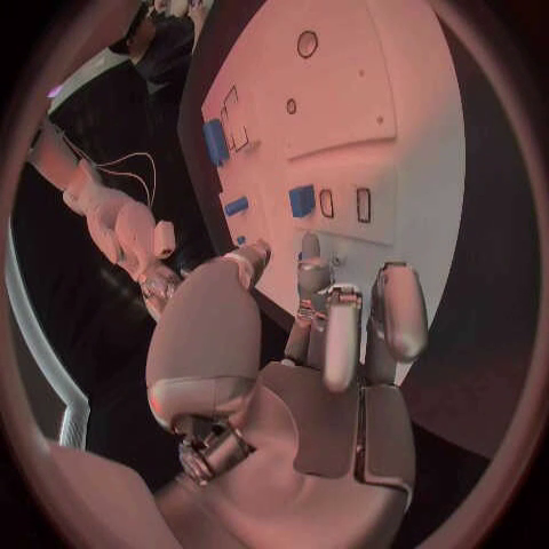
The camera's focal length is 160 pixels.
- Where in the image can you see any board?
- <402, 150>
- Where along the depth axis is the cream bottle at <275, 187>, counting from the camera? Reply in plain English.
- I can't see the cream bottle here.
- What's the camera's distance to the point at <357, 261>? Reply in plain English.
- About 14.6 cm.
